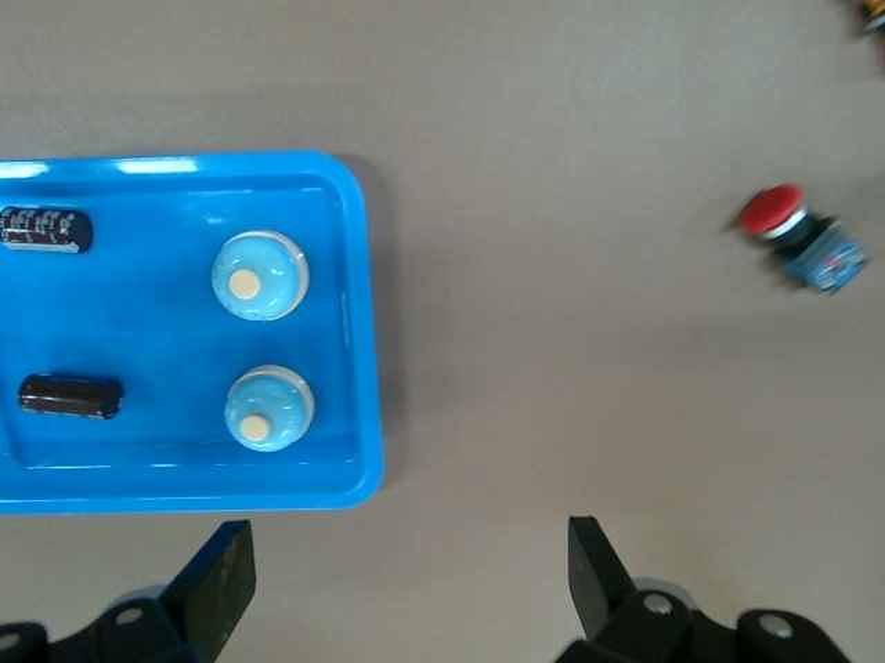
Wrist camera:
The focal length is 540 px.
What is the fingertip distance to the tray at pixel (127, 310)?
It's 335 millimeters.
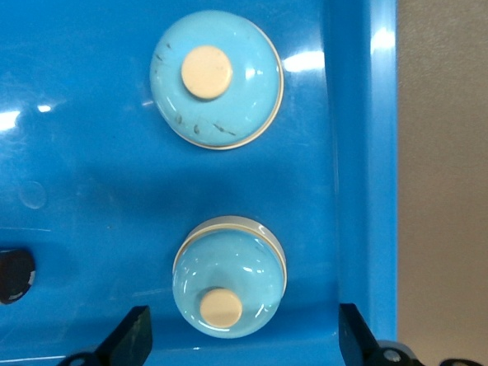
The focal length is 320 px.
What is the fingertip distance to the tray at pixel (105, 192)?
It's 103 millimeters.
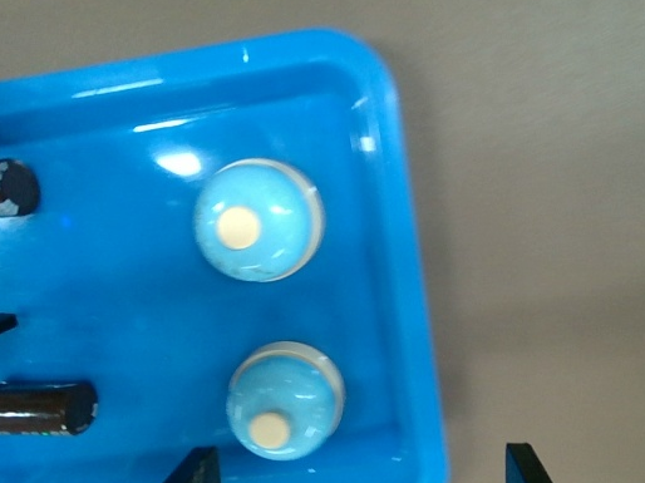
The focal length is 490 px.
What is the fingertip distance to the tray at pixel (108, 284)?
It's 198 millimeters.
